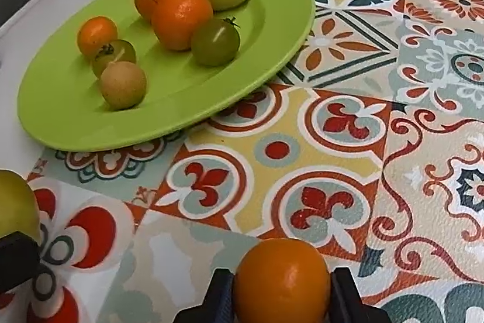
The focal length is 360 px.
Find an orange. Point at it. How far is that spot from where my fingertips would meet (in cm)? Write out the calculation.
Where the fingertips would meet: pixel (284, 281), depth: about 12.9 cm
Orange: pixel (280, 279), depth: about 10.5 cm
Forward = object depth - fingertip depth = 10.5 - 12.9 = -2.4 cm
Right of the fingertips: about -0.1 cm
Down from the fingertips: about -0.8 cm
Total distance = sqrt(forward^2 + right^2 + down^2) = sqrt((-2.4)^2 + (-0.1)^2 + (-0.8)^2) = 2.5 cm
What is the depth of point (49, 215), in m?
0.165
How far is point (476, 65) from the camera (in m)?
0.191
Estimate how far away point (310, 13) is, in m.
0.198
